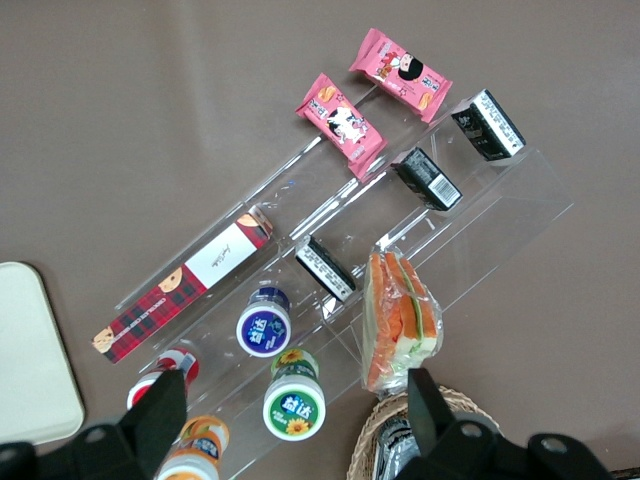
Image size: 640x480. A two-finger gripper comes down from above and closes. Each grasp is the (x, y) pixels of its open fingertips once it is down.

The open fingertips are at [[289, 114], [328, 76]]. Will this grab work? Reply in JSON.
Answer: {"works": false, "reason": "off_balance"}

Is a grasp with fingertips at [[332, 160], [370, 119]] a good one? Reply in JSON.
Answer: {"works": true}

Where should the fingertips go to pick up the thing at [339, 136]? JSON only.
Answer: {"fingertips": [[322, 148], [360, 109]]}

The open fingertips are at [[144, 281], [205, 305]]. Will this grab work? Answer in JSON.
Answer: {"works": true}

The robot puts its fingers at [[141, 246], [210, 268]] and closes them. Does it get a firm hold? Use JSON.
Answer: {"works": false, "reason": "finger_hits_object"}

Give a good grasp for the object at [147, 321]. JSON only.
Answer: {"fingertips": [[170, 264], [203, 302]]}

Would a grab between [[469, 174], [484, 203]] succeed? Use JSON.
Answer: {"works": true}

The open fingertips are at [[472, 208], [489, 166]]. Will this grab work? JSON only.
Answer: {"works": false, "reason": "slips"}

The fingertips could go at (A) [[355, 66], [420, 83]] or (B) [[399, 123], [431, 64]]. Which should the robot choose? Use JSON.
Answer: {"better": "B", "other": "too_narrow"}

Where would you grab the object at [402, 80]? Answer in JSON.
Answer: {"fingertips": [[381, 111], [426, 58]]}

